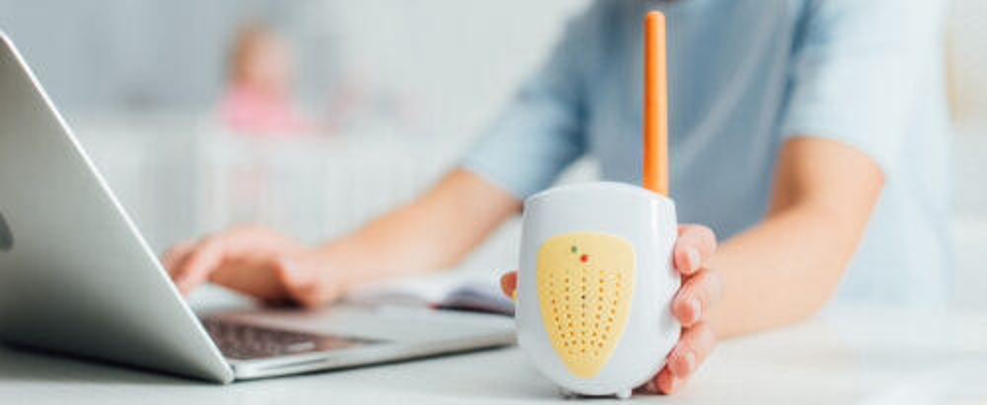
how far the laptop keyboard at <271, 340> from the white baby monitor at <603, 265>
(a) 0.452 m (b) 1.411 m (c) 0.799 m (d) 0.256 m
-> (d)
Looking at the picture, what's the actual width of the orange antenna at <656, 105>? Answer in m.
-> 0.011 m
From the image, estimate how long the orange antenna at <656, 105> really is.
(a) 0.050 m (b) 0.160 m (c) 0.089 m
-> (c)
